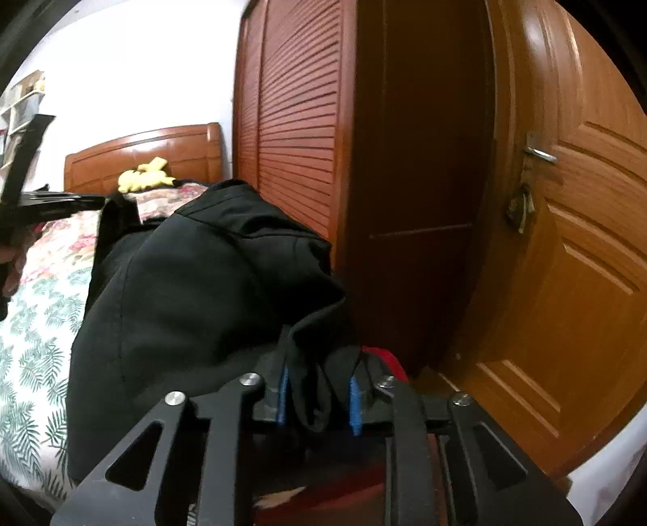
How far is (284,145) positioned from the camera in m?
0.713

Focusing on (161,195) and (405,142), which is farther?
(161,195)

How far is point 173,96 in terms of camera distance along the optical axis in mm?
1440

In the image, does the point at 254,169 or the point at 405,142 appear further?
the point at 254,169

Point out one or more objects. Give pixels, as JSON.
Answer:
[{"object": "large black fabric garment", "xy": [193, 291]}]

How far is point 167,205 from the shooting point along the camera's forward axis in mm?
1266

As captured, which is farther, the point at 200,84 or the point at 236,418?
the point at 200,84

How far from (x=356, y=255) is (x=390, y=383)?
1.456 feet

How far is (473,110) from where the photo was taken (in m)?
0.475

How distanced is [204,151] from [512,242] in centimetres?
207.9

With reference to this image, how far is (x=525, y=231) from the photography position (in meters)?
0.547

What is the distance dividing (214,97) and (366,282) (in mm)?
2052

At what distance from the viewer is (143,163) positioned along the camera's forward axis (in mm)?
1477

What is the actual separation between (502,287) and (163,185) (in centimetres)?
201.2

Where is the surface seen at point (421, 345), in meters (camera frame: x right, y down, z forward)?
(0.402, 0.292, 0.852)

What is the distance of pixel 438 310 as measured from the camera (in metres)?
0.789

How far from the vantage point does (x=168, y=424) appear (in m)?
0.051

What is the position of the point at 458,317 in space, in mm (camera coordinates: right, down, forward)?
(543, 185, 823)
